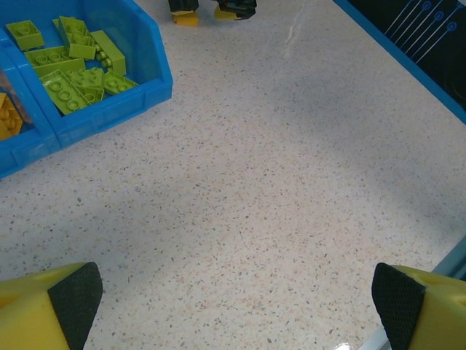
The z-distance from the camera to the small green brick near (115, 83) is 394 mm.
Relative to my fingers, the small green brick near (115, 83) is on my left.
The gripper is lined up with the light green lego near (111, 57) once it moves 176 mm left and 40 mm up.
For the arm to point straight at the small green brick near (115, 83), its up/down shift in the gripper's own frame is 7 mm up.
